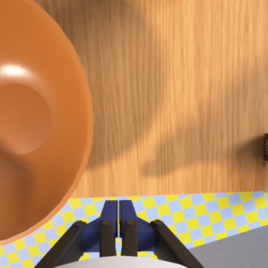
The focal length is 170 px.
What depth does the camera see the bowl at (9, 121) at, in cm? 14.1 cm.
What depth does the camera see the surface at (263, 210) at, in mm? 168 mm.
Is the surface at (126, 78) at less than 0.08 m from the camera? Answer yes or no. No.
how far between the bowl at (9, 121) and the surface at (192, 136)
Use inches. 6.5 in.
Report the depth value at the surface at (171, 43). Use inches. 5.9 in.
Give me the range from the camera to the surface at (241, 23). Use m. 0.151 m.
